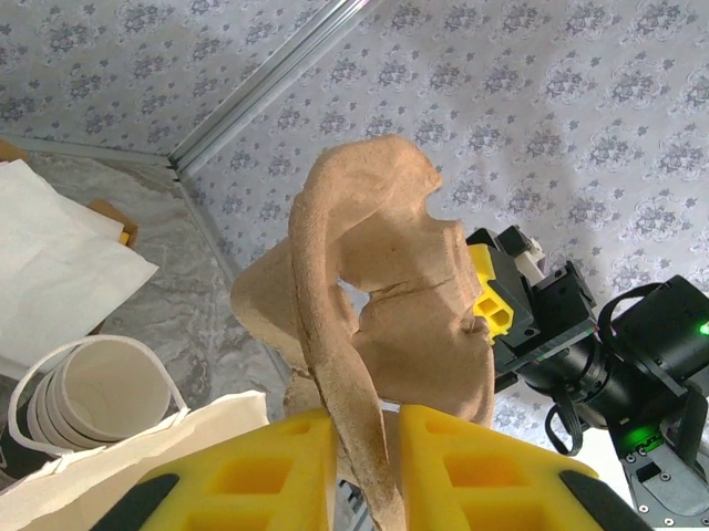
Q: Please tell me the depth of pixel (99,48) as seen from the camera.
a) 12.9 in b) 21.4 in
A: b)
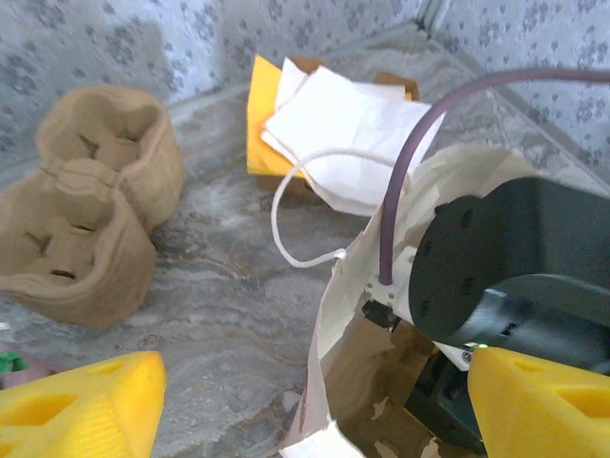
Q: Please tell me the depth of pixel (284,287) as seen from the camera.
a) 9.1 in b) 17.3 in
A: b)
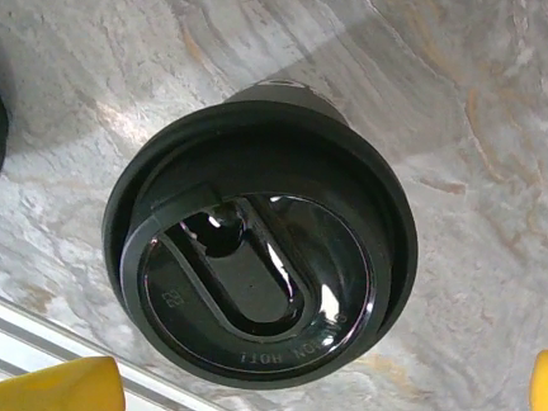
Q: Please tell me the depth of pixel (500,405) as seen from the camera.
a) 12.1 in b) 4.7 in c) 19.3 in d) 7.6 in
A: a)
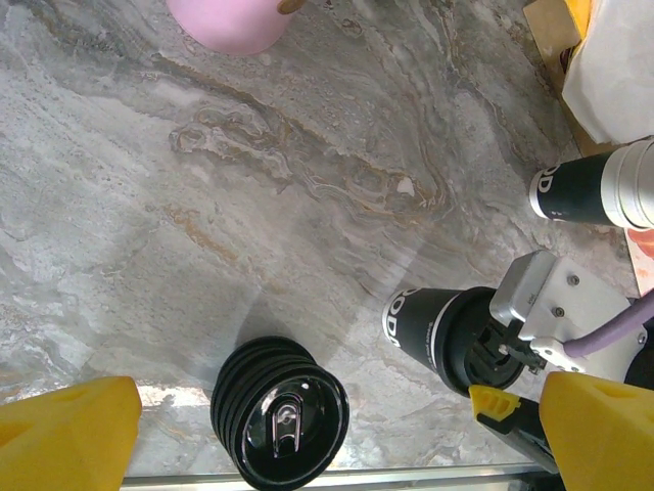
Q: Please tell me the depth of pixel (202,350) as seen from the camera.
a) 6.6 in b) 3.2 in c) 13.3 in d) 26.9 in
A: c)
